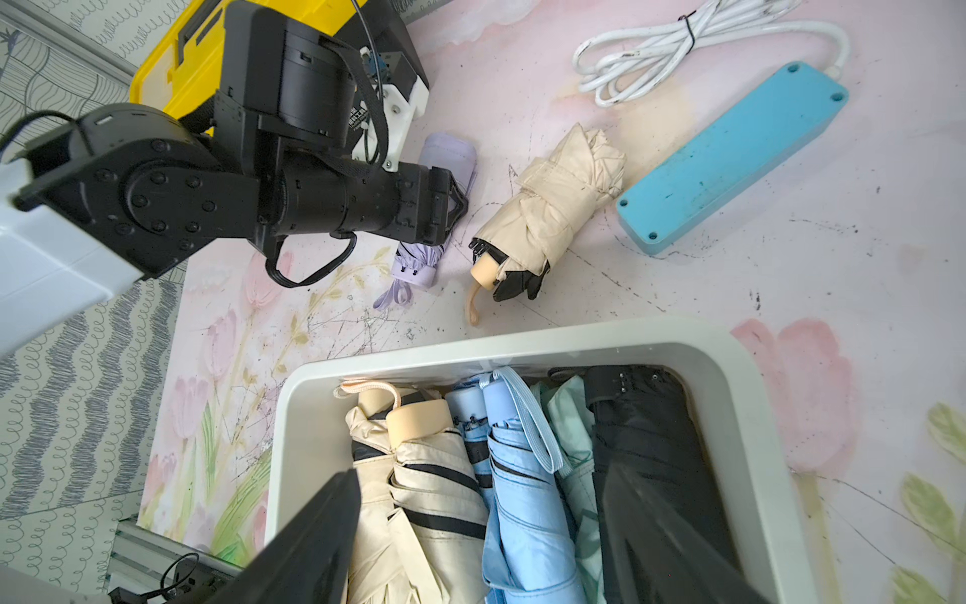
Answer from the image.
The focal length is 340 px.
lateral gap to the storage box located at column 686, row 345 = Right 9.1 cm.
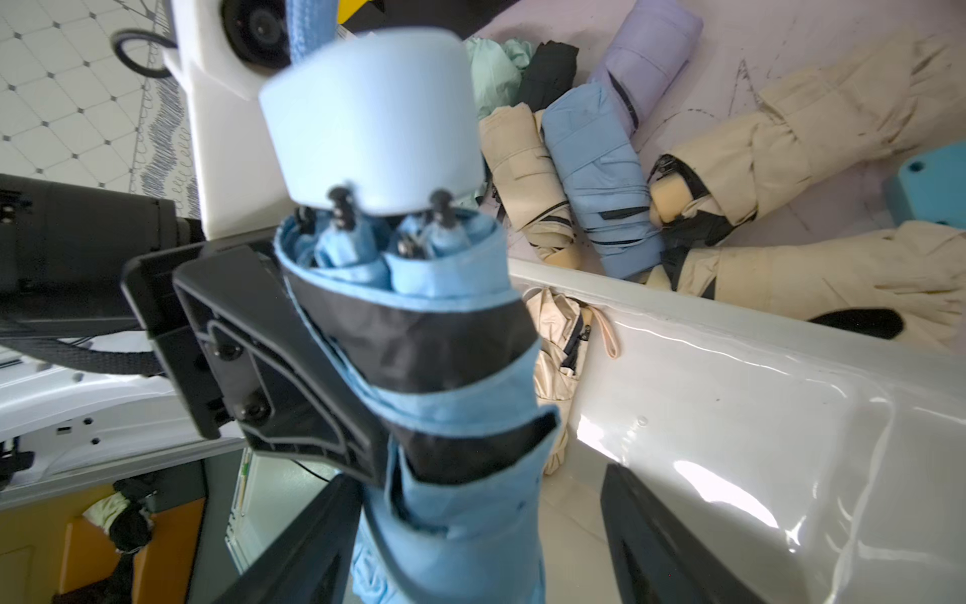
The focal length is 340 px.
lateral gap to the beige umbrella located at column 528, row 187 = Right 4.3 cm.
